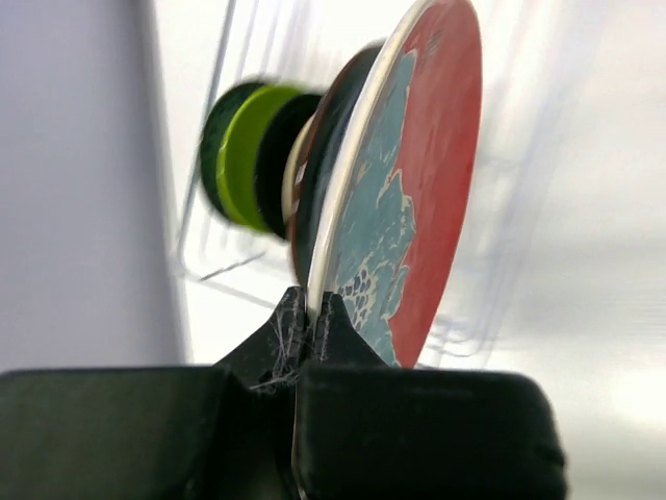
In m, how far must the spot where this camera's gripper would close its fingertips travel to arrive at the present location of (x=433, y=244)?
0.14

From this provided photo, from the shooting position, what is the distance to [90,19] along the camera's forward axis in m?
0.52

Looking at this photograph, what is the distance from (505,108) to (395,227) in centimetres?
28.6

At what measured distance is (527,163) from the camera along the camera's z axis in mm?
413

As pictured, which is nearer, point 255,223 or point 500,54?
point 255,223

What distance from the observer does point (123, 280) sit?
21.06 inches

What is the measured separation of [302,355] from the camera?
3.50 inches

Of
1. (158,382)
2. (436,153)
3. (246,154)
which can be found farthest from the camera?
(246,154)

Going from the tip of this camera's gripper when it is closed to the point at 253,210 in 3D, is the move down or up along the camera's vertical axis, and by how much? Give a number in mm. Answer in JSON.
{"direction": "up", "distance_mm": 56}

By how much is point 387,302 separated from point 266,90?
0.817ft

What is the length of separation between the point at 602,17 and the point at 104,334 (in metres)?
0.64

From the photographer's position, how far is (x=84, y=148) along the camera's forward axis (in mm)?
499

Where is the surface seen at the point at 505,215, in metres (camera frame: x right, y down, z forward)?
(0.178, -0.040, 0.422)

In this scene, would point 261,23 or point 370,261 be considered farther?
point 261,23

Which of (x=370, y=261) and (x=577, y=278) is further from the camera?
(x=577, y=278)

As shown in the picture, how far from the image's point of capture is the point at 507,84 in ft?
1.36

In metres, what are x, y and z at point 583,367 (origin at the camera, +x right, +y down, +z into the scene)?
(0.251, 0.114, 0.407)

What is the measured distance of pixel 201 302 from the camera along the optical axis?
1.780 ft

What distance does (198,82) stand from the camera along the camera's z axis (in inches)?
20.73

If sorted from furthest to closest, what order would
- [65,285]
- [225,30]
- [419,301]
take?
[225,30]
[65,285]
[419,301]

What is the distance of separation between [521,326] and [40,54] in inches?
23.90

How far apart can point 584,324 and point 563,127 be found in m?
0.20

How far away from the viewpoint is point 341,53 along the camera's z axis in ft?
1.53

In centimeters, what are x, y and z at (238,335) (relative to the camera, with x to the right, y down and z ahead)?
(-12.1, 10.6, 52.7)

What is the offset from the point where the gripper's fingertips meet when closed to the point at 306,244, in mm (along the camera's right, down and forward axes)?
(-10, -23, 106)

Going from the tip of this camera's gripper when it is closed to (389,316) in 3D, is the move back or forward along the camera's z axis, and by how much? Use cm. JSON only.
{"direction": "forward", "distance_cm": 8.5}

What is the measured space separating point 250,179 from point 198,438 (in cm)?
35.2
